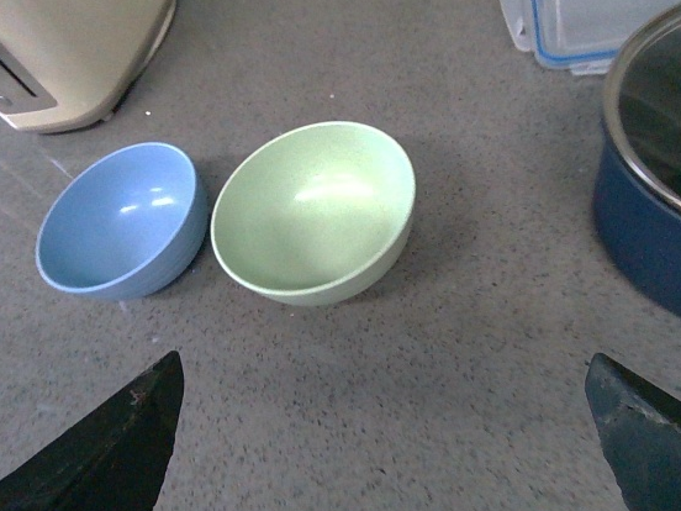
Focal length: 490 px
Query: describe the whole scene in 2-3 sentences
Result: A pale green bowl and a light blue bowl sit side by side on a speckled grey surface, both empty. A dark navy pot-like container is partly in view on the right, with a clear, blue-edged plastic item behind it and part of a cream-coloured object at the top left. Two dark gripper fingers show at the bottom corners.
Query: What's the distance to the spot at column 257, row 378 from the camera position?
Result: 30.9 centimeters
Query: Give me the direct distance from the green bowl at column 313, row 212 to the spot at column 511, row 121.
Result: 16.0 centimeters
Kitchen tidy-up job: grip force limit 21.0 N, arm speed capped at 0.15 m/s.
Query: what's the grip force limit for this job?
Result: 21.0 N
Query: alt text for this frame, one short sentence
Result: A light blue bowl and a pale green bowl sit on a speckled grey surface near a dark navy pot.
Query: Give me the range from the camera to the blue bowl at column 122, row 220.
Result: 40.0 centimeters
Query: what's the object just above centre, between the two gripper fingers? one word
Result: Bowl
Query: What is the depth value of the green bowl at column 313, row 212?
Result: 35.4 centimeters
